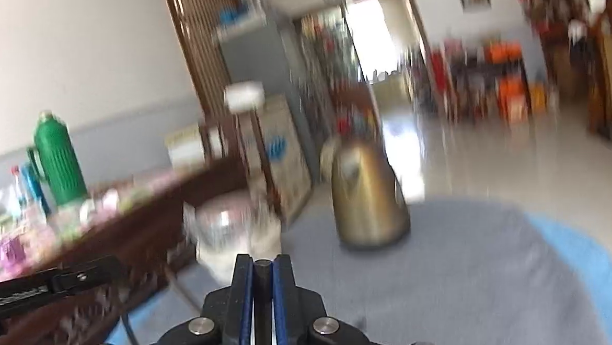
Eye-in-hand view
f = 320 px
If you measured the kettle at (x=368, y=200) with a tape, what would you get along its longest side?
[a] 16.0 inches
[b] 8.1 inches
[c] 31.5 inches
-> [b] 8.1 inches
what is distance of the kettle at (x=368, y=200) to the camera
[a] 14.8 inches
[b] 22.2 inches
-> [b] 22.2 inches
